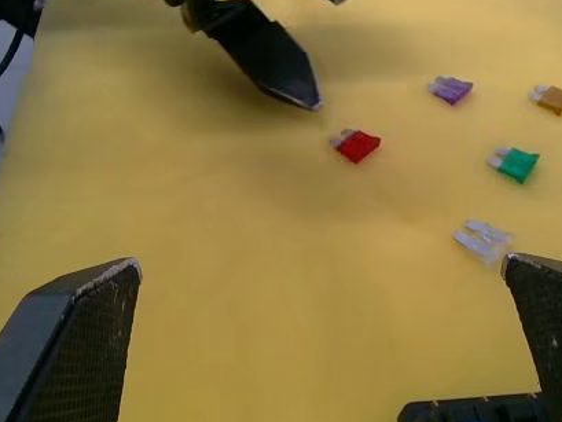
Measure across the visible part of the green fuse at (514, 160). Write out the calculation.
Real size ≈ 1.8 cm
Edge pixels: (497, 150), (531, 170)
Size in the image = √((531 - 497)² + (170 - 150)²) = 39 px
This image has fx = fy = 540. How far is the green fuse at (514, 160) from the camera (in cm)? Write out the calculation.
Distance = focal length × real size / size in the image = 540 × 1.8 / 39 = 24.9 cm
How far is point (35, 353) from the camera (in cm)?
6.5
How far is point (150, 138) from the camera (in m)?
0.240
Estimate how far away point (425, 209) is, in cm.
22.0
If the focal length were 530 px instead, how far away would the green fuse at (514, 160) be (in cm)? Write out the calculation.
Distance = focal length × real size / size in the image = 530 × 1.8 / 39 = 24.5 cm
